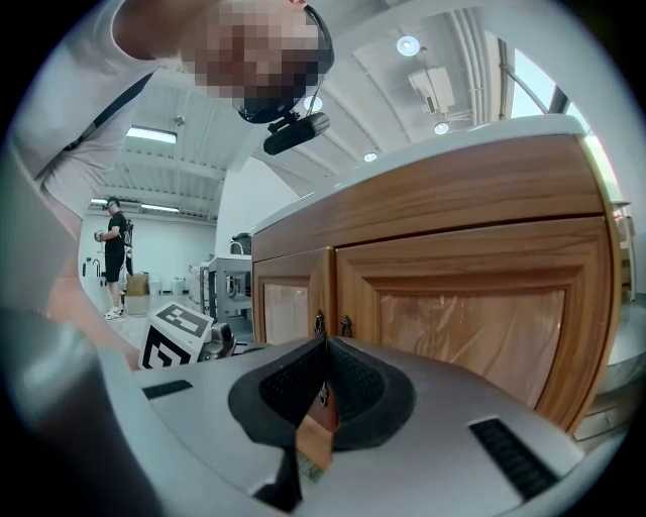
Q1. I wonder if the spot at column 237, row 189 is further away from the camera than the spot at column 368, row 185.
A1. Yes

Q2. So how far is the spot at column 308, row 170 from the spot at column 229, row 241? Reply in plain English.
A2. The estimated distance from the spot at column 229, row 241 to the spot at column 308, row 170 is 6.92m.

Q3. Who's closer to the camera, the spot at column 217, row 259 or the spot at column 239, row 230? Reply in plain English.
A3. Looking at the spot at column 217, row 259 and the spot at column 239, row 230, what sits nearer the lens is the spot at column 217, row 259.

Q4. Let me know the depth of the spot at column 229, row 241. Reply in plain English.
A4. The z-distance from the camera to the spot at column 229, row 241 is 2.67m.

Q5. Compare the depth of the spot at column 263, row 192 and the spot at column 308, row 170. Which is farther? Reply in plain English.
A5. As for the spot at column 263, row 192 and the spot at column 308, row 170, the farther away is the spot at column 308, row 170.

